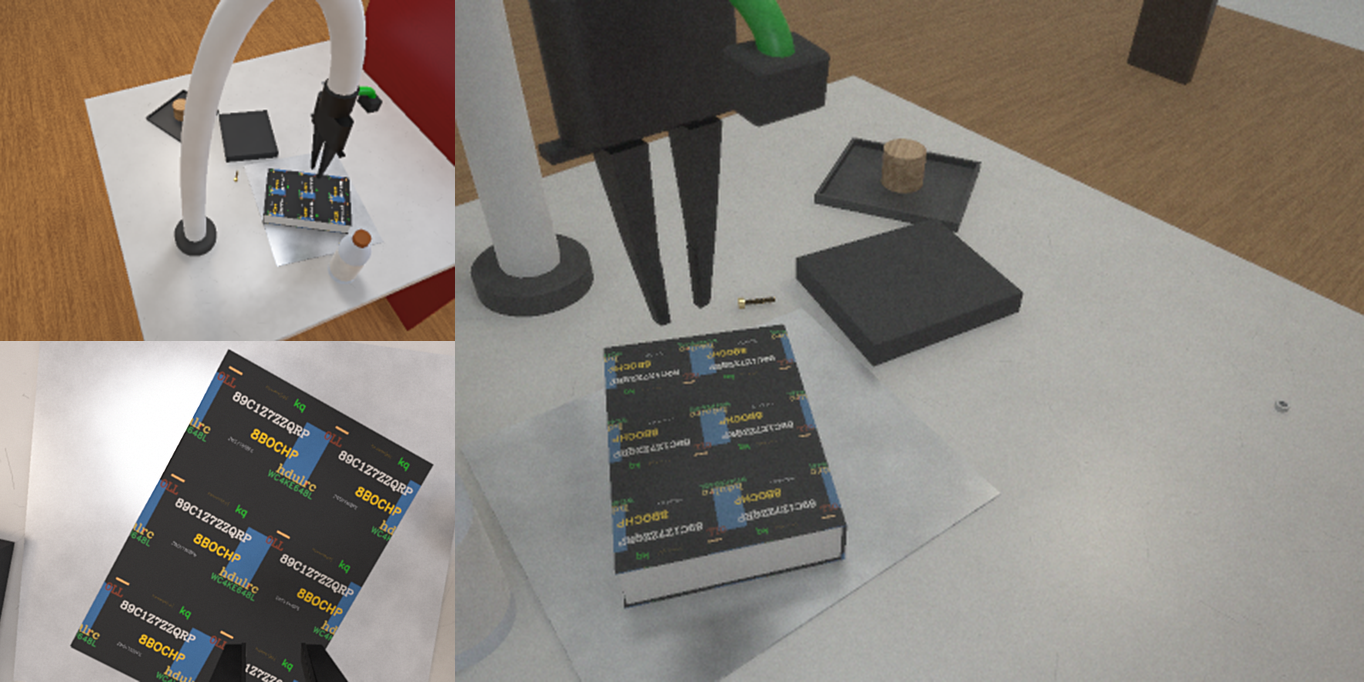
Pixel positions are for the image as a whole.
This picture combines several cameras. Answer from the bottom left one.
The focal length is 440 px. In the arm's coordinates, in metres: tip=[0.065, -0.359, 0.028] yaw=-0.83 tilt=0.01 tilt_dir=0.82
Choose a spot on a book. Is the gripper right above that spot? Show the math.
Book: pixel (251, 535)
Where the gripper would land: (263, 567)
Error right in the picture ≈ -0.007 m
Error up in the picture ≈ 0.019 m
Picture right, in the arm's axes = (cos(yaw), sin(yaw)) = (cos(-0.83), sin(-0.83)) = (0.675, -0.738)
Picture up, in the arm's axes = (-sin(yaw), cos(yaw)) = (0.738, 0.675)
Move = error right * picture right + error up * picture up = -0.007 * (0.675, -0.738) + 0.019 * (0.738, 0.675) = (0.009, 0.018) m
Target = tip + move = (0.065, -0.359) + (0.009, 0.018) = (0.074, -0.341) m
Length of the move = sqrt(0.009^2 + 0.018^2) = 0.02012 m
Lined up (within 0.02 m)? 0.02012 >= 0.02, so no
